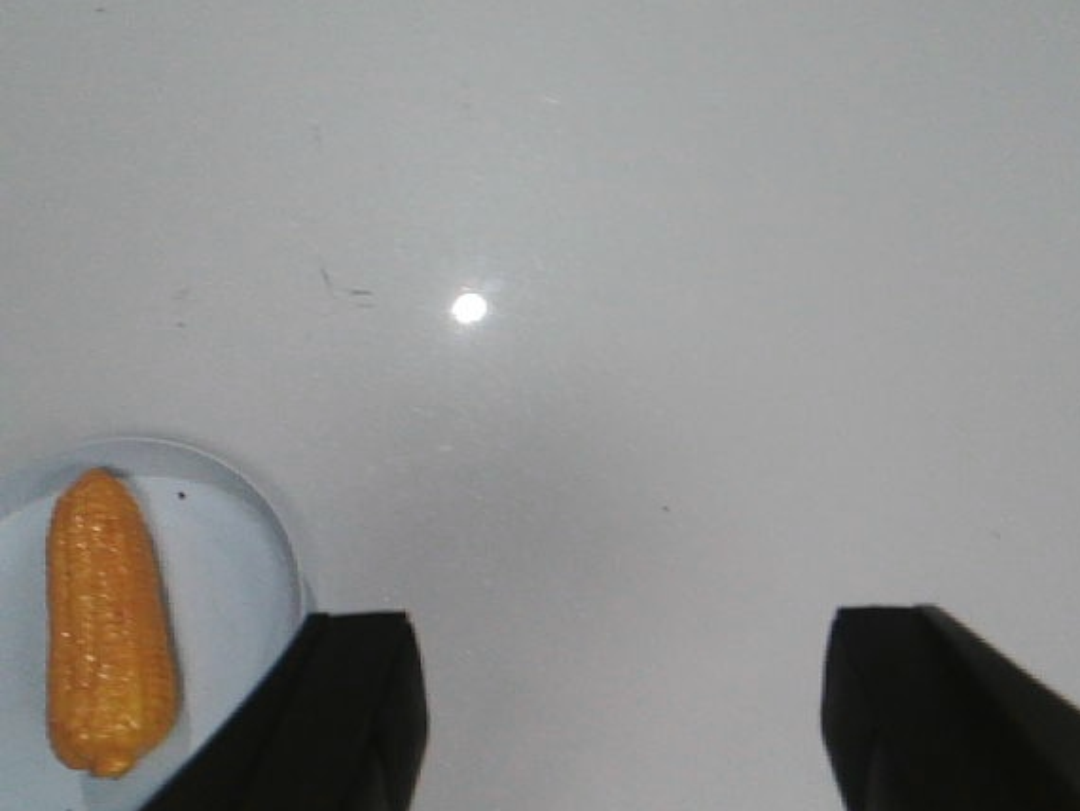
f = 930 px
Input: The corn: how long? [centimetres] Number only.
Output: 13.0
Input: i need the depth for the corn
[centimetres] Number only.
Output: 38.5
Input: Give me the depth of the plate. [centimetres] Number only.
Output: 43.6
